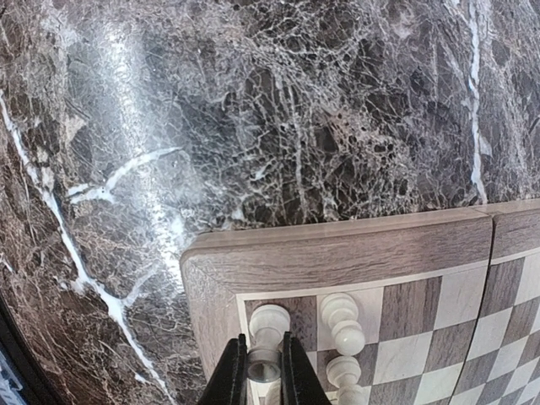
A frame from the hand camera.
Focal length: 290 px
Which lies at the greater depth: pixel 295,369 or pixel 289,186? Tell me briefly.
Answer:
pixel 289,186
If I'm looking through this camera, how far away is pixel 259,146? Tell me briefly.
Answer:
128 mm or so.
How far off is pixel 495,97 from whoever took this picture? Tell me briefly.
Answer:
Around 117 mm.
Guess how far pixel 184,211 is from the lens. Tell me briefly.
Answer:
Estimated at 134 mm.
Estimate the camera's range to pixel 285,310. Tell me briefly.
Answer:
Looks like 116 mm.
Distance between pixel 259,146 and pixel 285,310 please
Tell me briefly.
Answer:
approx 72 mm
